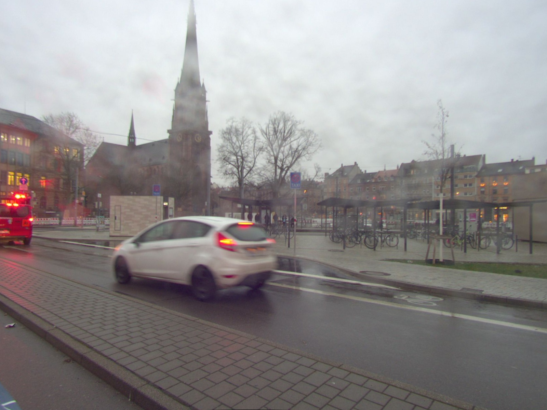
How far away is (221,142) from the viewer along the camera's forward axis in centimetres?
6478

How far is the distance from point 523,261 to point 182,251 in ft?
47.8

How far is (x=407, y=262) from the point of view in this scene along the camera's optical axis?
13.3 meters

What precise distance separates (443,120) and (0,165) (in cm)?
8348

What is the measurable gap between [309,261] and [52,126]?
71181 mm

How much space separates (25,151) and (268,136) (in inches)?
2174

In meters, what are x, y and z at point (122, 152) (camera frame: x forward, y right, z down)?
(74.41, -33.90, -11.45)

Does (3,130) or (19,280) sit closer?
(19,280)

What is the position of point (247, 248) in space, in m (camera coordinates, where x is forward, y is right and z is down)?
(5.50, -0.42, 0.68)

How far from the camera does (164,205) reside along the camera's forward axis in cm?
1953

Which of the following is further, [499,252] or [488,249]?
[488,249]

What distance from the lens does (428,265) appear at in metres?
12.0

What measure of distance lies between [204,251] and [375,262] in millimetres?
8093

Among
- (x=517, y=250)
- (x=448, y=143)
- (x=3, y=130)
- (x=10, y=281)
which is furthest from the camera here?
(x=3, y=130)

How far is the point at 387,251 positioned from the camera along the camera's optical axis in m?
17.5

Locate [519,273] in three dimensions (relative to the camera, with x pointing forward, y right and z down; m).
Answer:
(11.22, 7.68, 2.07)

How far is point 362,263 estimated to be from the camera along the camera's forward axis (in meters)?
11.7

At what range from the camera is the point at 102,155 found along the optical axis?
64359 millimetres

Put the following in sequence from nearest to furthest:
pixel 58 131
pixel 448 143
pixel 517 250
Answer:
1. pixel 448 143
2. pixel 517 250
3. pixel 58 131

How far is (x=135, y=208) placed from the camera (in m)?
22.8

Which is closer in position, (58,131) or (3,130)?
(58,131)

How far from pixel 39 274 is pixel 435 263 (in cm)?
1199

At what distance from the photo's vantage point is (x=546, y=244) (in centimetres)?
2191
